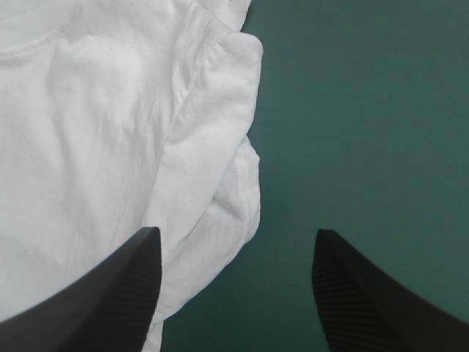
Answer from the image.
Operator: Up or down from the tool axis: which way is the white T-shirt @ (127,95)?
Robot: Move up.
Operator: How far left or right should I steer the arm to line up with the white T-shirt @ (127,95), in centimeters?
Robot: Close to 8 centimeters to the left.
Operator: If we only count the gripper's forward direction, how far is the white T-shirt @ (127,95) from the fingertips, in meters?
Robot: The white T-shirt @ (127,95) is 0.16 meters ahead.
